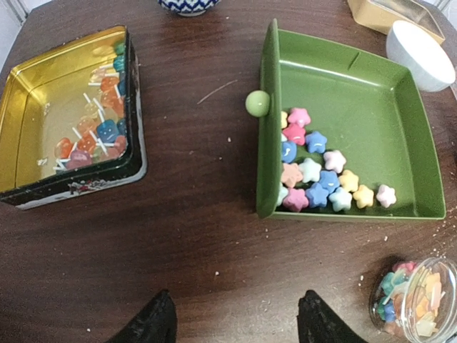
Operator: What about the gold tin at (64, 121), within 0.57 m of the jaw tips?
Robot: Yes.
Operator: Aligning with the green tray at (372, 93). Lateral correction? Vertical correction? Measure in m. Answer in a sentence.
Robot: Translate 0.178 m right and 0.079 m up.
